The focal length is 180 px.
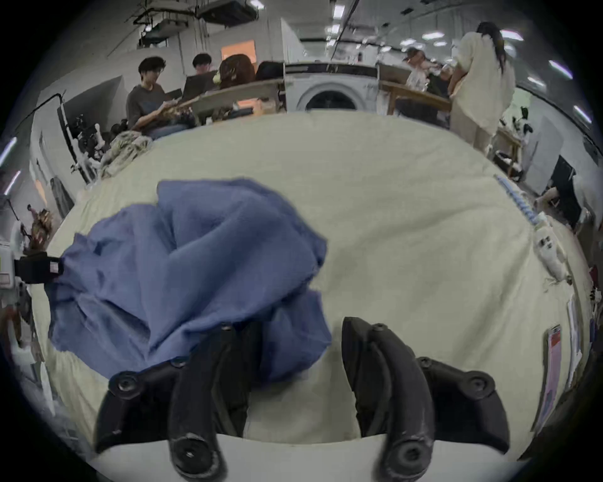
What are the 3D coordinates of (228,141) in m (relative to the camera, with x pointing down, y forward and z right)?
(-0.259, 0.393, -0.189)

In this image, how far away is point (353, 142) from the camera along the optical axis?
1.077ft

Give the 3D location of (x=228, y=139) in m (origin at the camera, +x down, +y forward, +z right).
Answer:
(-0.279, 0.412, -0.199)

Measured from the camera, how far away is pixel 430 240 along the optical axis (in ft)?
0.52

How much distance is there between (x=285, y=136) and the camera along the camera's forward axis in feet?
1.22

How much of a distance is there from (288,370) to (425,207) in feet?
0.75

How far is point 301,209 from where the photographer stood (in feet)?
0.65

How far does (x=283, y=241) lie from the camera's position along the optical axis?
0.396ft

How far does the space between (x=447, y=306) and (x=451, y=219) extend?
0.12 metres

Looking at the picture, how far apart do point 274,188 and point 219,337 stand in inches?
7.53

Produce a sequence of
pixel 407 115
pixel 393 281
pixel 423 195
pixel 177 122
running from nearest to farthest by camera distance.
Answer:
pixel 393 281 → pixel 423 195 → pixel 177 122 → pixel 407 115

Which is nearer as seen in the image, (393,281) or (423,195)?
(393,281)

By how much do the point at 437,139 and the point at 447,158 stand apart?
0.601 feet

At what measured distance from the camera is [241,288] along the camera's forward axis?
0.349ft

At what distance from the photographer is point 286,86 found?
0.83 m

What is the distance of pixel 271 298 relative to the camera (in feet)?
0.34

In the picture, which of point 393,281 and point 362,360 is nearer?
point 362,360

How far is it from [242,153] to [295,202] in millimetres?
206

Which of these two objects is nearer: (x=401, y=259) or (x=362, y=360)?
(x=362, y=360)

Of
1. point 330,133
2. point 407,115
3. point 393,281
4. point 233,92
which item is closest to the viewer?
point 393,281

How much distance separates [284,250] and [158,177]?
15.69 inches

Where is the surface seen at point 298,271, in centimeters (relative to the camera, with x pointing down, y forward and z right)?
(2.0, 11.4, -0.2)

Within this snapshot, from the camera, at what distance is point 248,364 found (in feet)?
0.26
